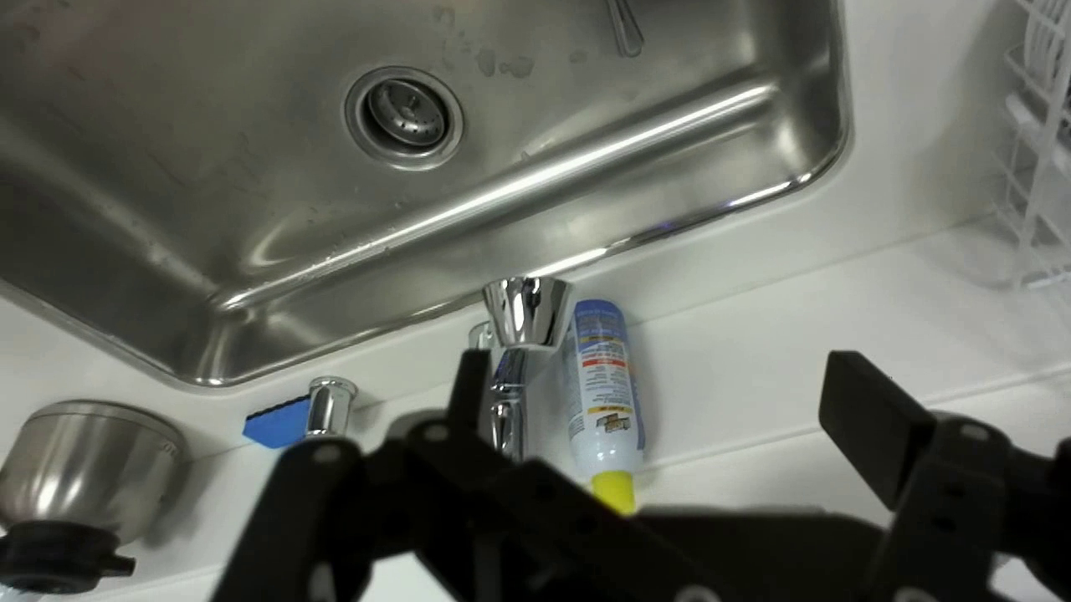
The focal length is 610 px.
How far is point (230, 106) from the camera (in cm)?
58.5
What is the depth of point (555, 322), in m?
0.535
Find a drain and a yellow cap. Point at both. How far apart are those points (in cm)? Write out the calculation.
Drain: at (403, 109), depth ≈ 60.5 cm
Yellow cap: at (612, 483), depth ≈ 51.4 cm
Gap in the image plane ≈ 39.3 cm
Depth gap = 60.5 − 51.4 = 9.1 cm
Total distance = √(gap in the image plane² + depth gap²) = √(39.3² + 9.1²) = 40.3 cm
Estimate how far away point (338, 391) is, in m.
0.691
